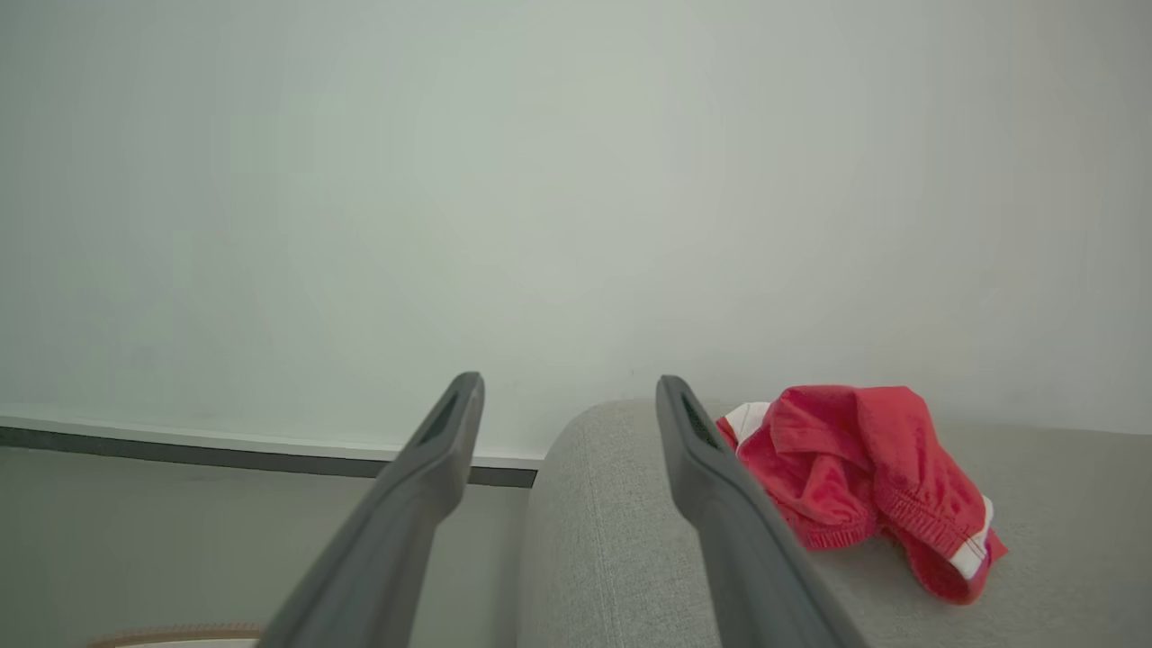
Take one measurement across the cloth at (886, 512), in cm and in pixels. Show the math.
Physical span ≈ 15.0 cm
Edge pixels: (802, 387), (948, 602)
Apparent span = √((948 - 802)² + (602 - 387)²) = 260 px
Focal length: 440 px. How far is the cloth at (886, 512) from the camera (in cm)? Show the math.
Distance = focal length · physical span / apparent span = 440 · 15.0 / 260 = 25.4 cm
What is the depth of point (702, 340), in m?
0.71
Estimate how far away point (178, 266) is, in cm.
59.7
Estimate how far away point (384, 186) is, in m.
0.57
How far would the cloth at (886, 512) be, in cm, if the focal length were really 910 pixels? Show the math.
Distance = focal length · physical span / apparent span = 910 · 15.0 / 260 = 52.5 cm
